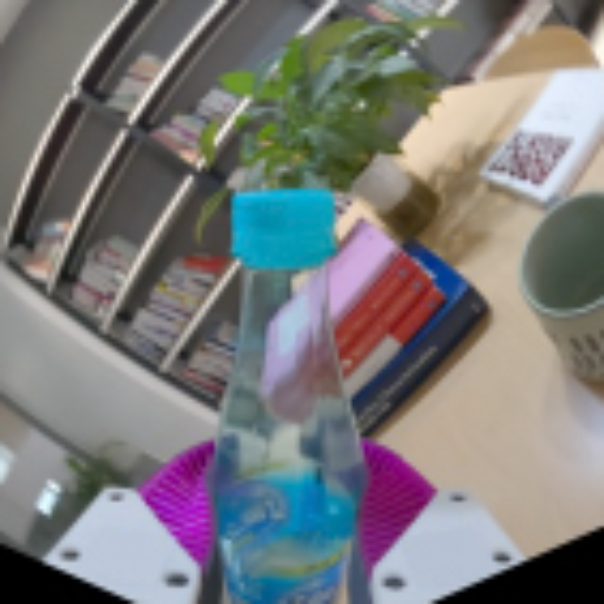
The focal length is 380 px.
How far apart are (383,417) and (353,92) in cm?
36.9

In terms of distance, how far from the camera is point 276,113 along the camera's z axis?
497mm

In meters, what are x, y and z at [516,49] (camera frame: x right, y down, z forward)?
(0.525, -0.595, 0.621)

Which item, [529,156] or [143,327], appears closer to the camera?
[529,156]

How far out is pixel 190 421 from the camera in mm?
2098

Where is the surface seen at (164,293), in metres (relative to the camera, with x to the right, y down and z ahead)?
(-0.746, -0.045, 1.952)

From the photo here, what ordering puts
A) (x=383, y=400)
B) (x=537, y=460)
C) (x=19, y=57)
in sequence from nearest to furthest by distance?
(x=537, y=460) → (x=383, y=400) → (x=19, y=57)

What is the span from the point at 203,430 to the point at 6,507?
1.793m

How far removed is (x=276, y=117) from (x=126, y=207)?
171.7cm

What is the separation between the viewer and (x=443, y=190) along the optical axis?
56.0cm

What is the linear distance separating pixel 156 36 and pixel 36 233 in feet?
4.631

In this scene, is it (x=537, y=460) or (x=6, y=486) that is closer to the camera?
(x=537, y=460)

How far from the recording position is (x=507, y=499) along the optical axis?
0.207m

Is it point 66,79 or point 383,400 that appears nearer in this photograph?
point 383,400

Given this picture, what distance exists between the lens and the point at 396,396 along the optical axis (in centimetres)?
36.2

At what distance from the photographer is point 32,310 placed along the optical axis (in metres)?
1.729

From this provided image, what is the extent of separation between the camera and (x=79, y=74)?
1333 mm

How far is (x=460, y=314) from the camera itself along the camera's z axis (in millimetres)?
329

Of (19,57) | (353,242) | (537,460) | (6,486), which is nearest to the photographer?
(537,460)

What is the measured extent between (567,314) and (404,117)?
188.6 cm

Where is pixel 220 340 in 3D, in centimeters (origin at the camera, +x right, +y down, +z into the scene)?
(-47.4, 22.6, 215.0)

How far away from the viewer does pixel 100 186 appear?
1633 millimetres

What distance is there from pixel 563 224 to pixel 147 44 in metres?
2.131
